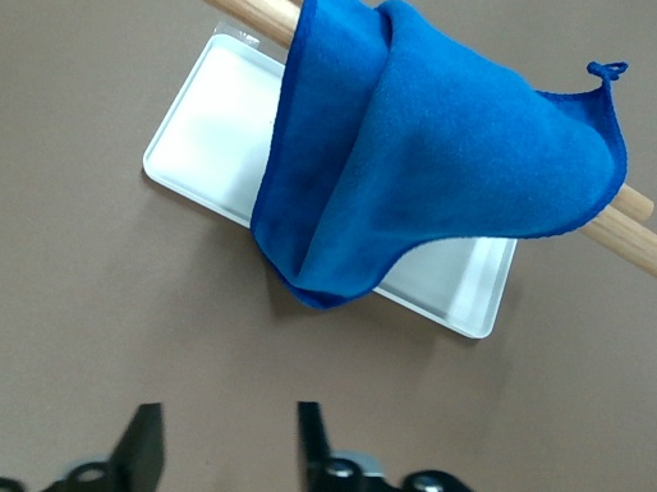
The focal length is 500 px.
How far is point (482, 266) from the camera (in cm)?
32.3
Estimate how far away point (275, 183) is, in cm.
24.1
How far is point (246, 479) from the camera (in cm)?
26.3
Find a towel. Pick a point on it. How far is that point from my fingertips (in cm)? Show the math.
Where the fingertips would meet: at (229, 429), depth: about 16.4 cm
Towel: at (423, 171), depth: about 18.5 cm
Forward = object depth - fingertip depth = 18.5 - 16.4 = 2.1 cm
Right of the fingertips: about 7.1 cm
Down from the fingertips: about -8.8 cm
Distance = sqrt(forward^2 + right^2 + down^2) = sqrt(2.1^2 + 7.1^2 + (-8.8)^2) = 11.5 cm
